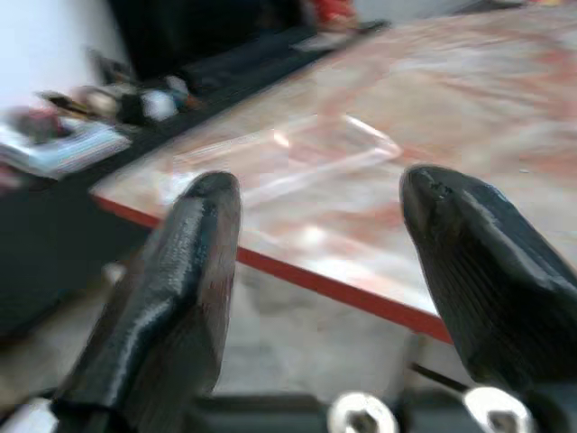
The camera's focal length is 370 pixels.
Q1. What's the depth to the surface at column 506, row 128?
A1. around 321 mm

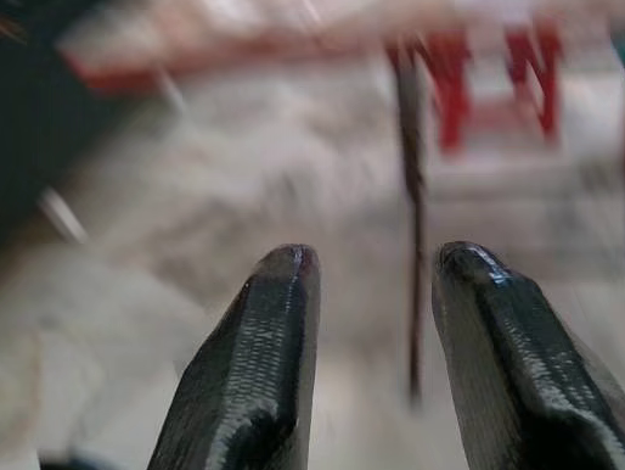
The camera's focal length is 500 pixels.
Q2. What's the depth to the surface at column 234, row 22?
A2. around 358 mm

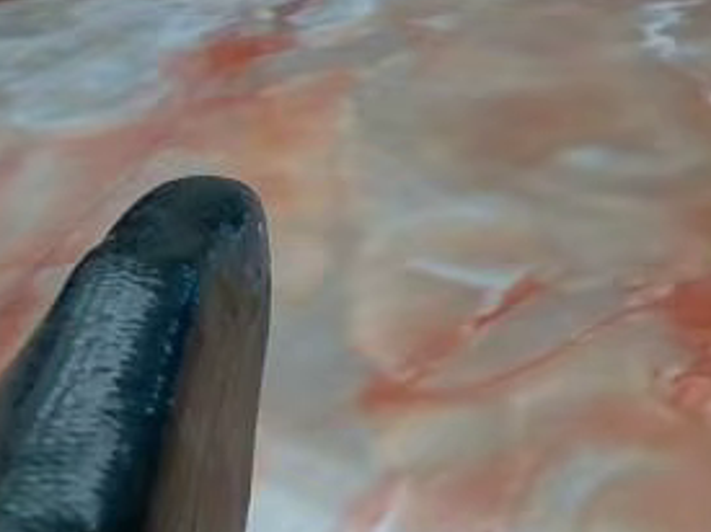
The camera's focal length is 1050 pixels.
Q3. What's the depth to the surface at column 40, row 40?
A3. around 521 mm

